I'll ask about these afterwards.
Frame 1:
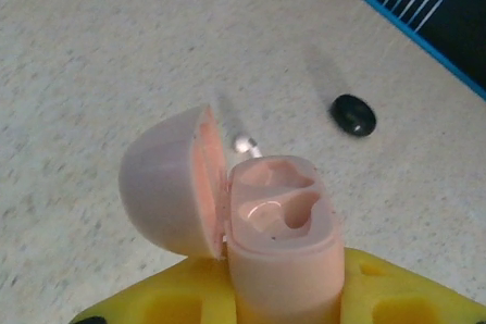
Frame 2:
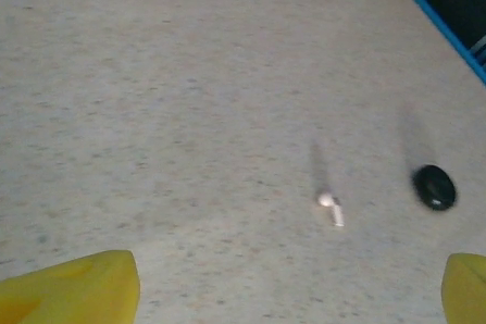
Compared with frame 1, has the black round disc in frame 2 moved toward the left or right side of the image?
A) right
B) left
A) right
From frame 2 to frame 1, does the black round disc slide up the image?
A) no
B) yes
B) yes
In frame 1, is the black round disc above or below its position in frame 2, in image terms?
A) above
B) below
A) above
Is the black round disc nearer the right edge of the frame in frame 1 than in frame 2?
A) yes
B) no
B) no
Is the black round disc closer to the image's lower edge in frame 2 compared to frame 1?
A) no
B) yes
B) yes
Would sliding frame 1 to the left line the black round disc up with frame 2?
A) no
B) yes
A) no
